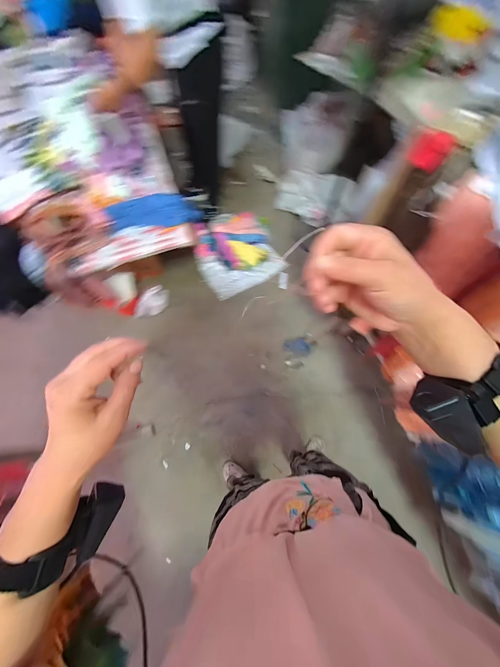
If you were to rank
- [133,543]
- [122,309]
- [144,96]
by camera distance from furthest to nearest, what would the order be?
1. [144,96]
2. [122,309]
3. [133,543]

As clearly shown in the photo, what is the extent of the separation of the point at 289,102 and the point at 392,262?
223.6 centimetres

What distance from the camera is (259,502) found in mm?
374

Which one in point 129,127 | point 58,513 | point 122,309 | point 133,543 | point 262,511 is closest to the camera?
point 58,513

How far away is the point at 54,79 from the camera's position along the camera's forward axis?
1.20 m

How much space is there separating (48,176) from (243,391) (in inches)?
52.06

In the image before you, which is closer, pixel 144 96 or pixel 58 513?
pixel 58 513

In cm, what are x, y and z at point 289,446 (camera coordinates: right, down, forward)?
(19.3, 54.6, 114.0)

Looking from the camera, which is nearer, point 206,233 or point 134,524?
point 134,524

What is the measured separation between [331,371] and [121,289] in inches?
49.91

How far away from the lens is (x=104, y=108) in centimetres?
105.6

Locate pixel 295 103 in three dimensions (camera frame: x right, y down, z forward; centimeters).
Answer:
(32.0, -162.2, 166.4)

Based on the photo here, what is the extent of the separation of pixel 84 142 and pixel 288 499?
157.3cm

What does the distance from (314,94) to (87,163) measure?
4.790 feet

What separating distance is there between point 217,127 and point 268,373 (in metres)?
1.52

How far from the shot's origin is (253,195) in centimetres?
179.8

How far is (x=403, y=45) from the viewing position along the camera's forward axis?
1.10 meters

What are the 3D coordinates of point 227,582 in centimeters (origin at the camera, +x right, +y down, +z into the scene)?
(-2.3, 25.5, 24.2)

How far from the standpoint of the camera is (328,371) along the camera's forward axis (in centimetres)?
128.7

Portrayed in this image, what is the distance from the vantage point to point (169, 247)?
37.12 inches

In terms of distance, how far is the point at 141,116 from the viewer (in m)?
1.16

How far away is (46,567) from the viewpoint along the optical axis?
195mm

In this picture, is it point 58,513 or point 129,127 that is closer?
point 58,513
